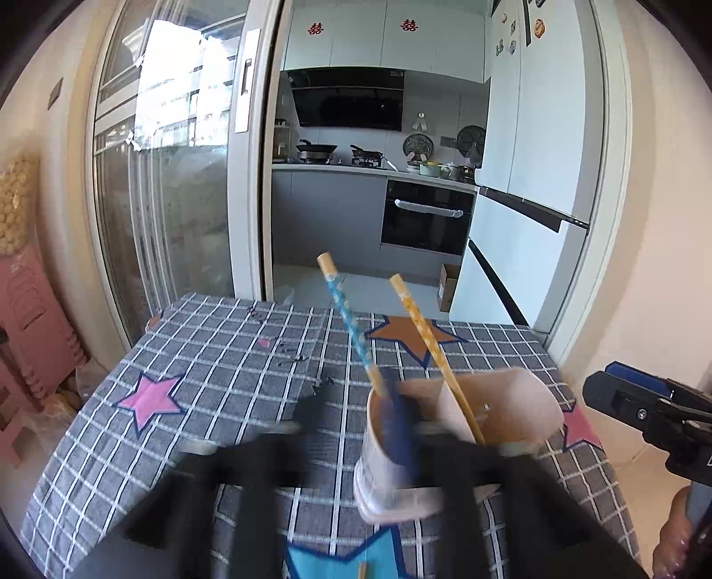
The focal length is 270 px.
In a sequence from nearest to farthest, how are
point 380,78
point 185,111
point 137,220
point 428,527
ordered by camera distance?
point 428,527 → point 185,111 → point 137,220 → point 380,78

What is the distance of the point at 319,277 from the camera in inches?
76.58

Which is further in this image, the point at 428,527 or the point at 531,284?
the point at 531,284

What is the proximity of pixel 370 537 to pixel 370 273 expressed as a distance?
6.173 ft

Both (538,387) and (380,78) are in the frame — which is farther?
(380,78)

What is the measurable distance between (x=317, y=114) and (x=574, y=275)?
222.1 cm

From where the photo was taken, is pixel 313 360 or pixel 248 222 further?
pixel 248 222

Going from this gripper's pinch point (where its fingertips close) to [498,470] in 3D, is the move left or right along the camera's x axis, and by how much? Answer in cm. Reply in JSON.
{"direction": "right", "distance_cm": 4.2}

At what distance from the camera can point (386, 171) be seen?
5.416 feet

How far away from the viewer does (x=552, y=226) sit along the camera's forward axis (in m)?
0.502

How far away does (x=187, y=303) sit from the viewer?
49.6 centimetres

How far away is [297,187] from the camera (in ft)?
5.876

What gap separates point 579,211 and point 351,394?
22.22 inches

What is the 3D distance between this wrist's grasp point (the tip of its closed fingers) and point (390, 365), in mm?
280

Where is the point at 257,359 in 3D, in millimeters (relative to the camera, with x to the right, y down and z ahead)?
(-151, 80, 382)

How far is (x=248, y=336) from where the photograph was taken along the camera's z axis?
429mm

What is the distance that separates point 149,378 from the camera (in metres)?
0.308

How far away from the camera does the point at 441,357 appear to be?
195 millimetres

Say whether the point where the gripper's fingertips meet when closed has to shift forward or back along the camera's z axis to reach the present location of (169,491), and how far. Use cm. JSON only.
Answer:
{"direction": "back", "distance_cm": 8.3}

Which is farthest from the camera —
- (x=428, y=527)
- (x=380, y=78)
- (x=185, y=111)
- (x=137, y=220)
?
(x=380, y=78)

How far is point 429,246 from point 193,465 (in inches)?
75.73

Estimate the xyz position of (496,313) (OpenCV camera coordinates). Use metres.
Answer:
(0.444, 0.029, 0.813)

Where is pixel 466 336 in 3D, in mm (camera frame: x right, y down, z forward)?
(198, 59, 481)

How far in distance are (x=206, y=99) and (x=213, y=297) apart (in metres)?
0.420

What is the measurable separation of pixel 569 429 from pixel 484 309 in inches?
27.43

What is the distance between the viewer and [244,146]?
1.306 feet

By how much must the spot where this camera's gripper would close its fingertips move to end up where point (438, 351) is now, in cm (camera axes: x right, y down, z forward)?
(5.9, -0.1, 6.5)
